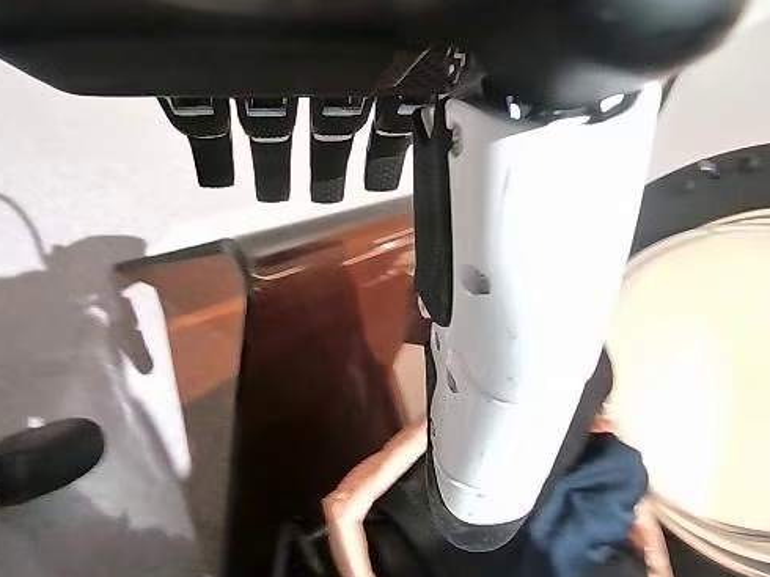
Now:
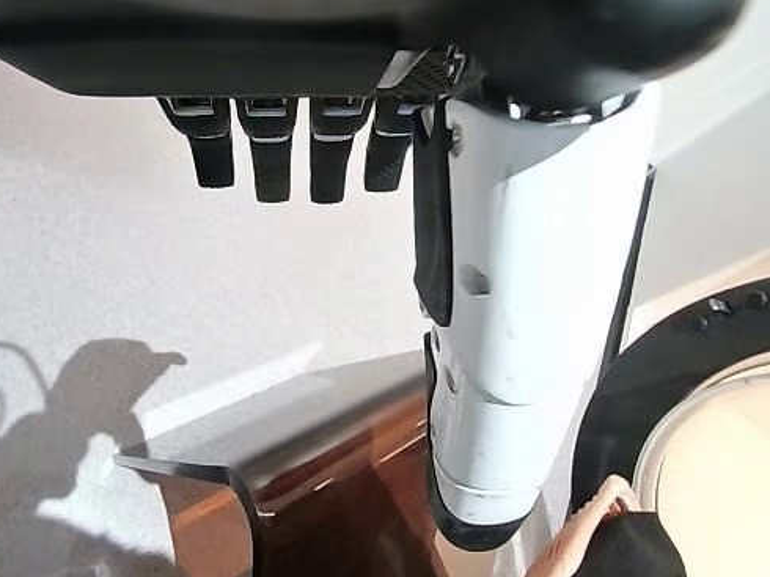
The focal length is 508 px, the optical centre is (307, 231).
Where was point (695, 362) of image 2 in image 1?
[673, 218]
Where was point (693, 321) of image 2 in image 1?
[681, 182]
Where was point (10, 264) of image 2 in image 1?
[13, 69]
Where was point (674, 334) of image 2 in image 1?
[661, 192]
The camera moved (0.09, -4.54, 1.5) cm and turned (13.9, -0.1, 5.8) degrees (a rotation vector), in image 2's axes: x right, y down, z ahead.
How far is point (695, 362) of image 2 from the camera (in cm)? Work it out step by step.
Match in image 1: (673, 218)
Lens distortion: small
With the camera's turn undone = (673, 218) rotated by (-13.9, 0.1, -5.8) degrees = (683, 305)
Parallax in y = 305 - 362 = -57 px
Pixels from centre = 305 - 231 = 74 px
Depth = (focal length * move down - pixels from centre * move ahead) / parallax = (508 * (-4.54) - 74 * 1.5) / (-57) = (-2306.32 - 111) / (-57) = -2417.32 / (-57) = 42.4 cm
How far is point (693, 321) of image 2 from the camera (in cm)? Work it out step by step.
Match in image 1: (681, 182)
Lens distortion: small
With the camera's turn undone = (681, 182) rotated by (-13.9, 0.1, -5.8) degrees = (681, 268)
Parallax in y = 268 - 321 = -53 px
Pixels from centre = 268 - 231 = 37 px
Depth = (focal length * move down - pixels from centre * move ahead) / parallax = (508 * (-4.54) - 37 * 1.5) / (-53) = (-2306.32 - 55.5) / (-53) = -2361.82 / (-53) = 44.6 cm
